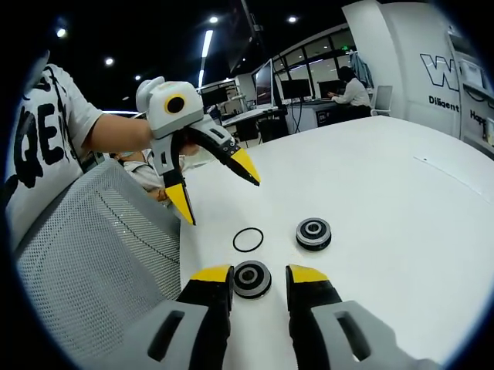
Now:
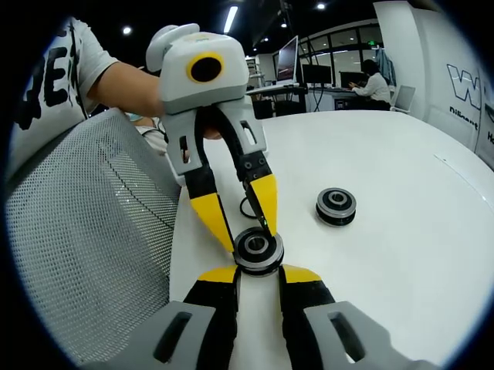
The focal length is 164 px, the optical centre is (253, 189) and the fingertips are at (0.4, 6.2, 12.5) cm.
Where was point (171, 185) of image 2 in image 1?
[173, 227]
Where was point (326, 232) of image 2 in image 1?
[306, 256]
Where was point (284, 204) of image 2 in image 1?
[269, 236]
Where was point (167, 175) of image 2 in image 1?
[168, 218]
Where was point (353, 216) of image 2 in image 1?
[329, 240]
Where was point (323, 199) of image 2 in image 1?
[300, 231]
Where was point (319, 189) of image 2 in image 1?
[298, 220]
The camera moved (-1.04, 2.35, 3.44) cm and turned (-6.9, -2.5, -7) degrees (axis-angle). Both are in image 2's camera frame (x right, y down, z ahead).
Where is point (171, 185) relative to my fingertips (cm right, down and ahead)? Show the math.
Match in image 1: (173, 227)
Lens distortion: too large to triangulate
Depth by eye ≈ 25.5 cm
Right of the camera ≈ -14.1 cm
Down from the camera ≈ -0.7 cm
From the fingertips = (right, down, depth) − fingertips = (-14.1, -0.7, 25.5) − (0.4, 6.2, 12.5) = (-14.5, -6.9, 13.0) cm
Between the fingers? no
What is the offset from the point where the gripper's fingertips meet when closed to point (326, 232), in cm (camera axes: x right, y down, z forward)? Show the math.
Match in image 1: (306, 256)
Lens distortion: too large to triangulate
Depth by eye ≈ 14.3 cm
Right of the camera ≈ 6.9 cm
Down from the camera ≈ 4.2 cm
From the fingertips = (right, down, depth) − fingertips = (6.9, 4.2, 14.3) − (0.4, 6.2, 12.5) = (6.5, -2.0, 1.8) cm
Between the fingers? no
